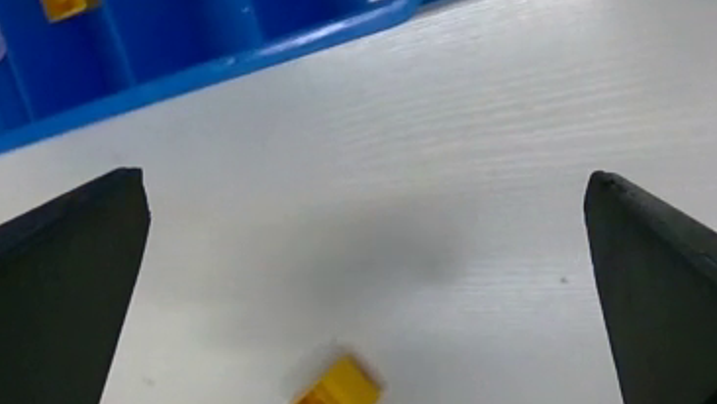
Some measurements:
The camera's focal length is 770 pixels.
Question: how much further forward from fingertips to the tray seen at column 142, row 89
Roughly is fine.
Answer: 14 cm.

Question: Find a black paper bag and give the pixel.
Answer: Not in this picture.

